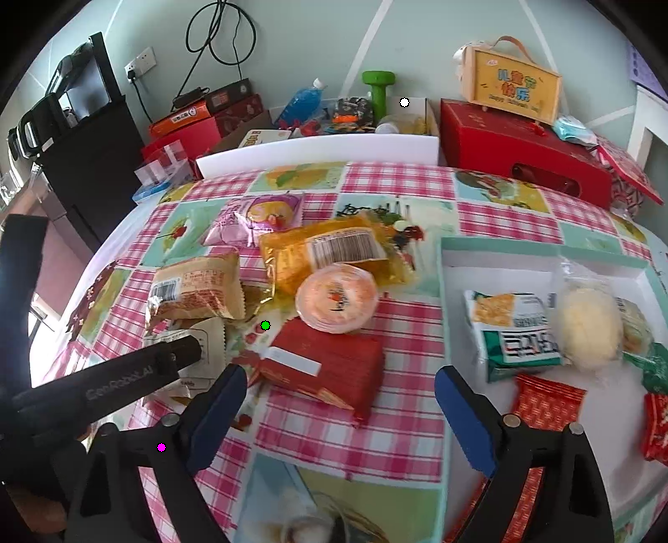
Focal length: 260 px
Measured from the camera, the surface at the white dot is 46.2 cm away.
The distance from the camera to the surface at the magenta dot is 5.2 cm.
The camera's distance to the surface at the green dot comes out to 18.8 cm.
